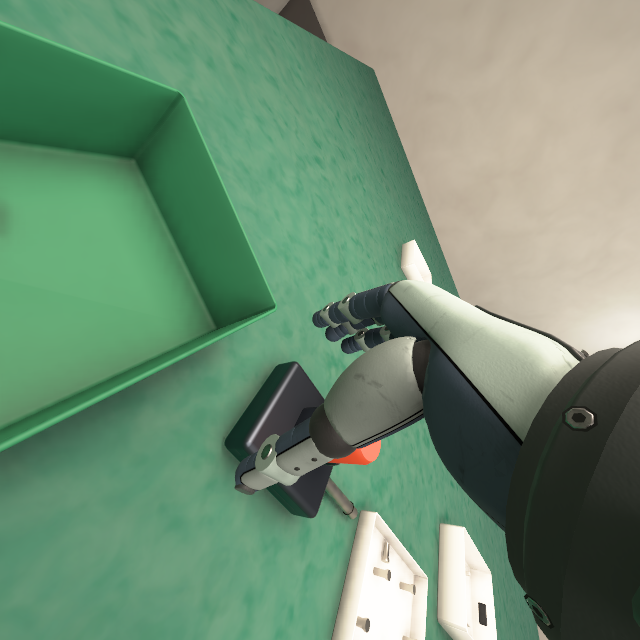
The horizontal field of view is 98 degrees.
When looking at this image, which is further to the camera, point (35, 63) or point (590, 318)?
point (590, 318)

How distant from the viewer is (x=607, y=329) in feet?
8.306

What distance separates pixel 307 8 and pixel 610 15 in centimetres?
189.6

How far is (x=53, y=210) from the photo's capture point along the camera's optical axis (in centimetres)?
26.2

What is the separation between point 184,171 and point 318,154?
58.5cm

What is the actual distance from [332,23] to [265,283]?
9.087ft

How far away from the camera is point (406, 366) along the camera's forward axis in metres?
0.076

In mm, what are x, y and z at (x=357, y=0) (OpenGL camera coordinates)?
(263, 2241, -1920)

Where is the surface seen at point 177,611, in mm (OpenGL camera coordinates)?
(-139, -285, -267)

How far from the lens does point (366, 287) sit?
2.712 feet

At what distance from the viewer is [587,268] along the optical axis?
2.322 m

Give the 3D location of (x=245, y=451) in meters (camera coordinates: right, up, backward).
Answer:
(-0.088, -0.155, -0.322)

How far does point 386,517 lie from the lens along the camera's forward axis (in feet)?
1.992

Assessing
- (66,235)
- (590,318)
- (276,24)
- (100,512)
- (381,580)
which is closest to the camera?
(100,512)

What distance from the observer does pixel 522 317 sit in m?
2.746

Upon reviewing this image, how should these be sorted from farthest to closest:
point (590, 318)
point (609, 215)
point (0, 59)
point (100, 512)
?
point (590, 318) > point (609, 215) > point (100, 512) > point (0, 59)

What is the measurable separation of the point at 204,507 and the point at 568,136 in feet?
9.512

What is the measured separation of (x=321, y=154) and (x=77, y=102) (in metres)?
0.668

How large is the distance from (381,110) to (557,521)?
6.879 feet

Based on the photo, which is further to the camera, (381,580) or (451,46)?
(451,46)

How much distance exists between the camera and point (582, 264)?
91.28 inches

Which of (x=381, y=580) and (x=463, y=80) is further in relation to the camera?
(x=463, y=80)

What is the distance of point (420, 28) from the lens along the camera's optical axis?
1.888 metres
